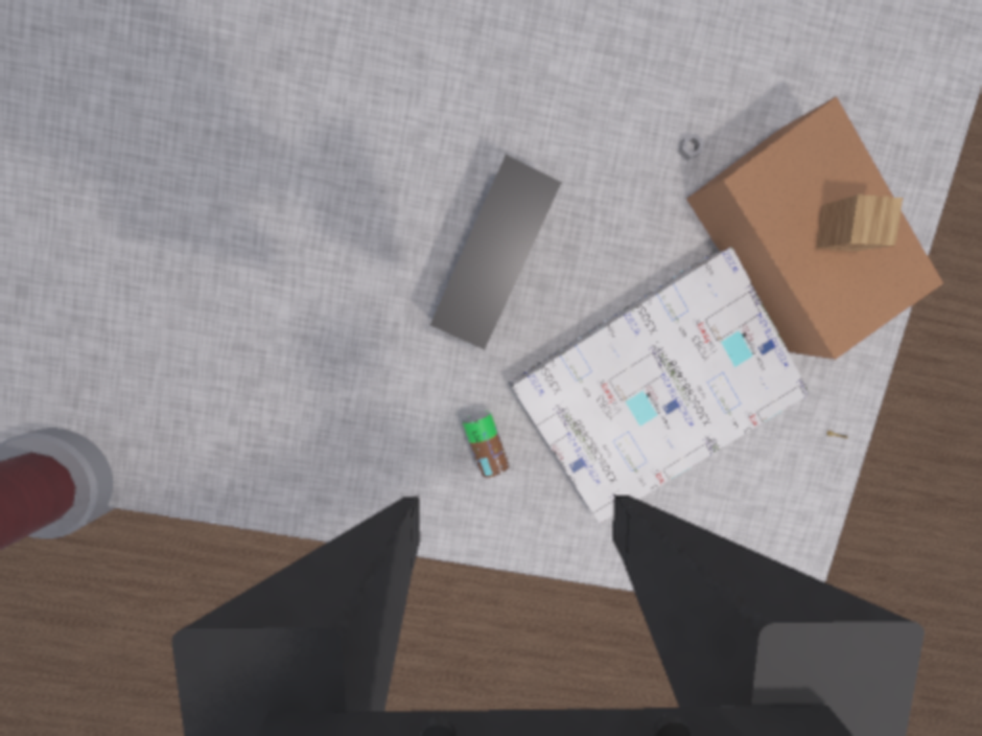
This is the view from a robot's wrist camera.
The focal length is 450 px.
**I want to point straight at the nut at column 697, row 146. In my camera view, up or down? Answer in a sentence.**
It's up.

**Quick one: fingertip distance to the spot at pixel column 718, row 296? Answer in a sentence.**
The gap is 11.7 in.

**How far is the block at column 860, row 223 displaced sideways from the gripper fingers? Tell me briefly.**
9.3 in to the right, roughly.

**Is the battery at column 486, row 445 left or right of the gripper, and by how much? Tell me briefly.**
Roughly 0.4 in to the left.

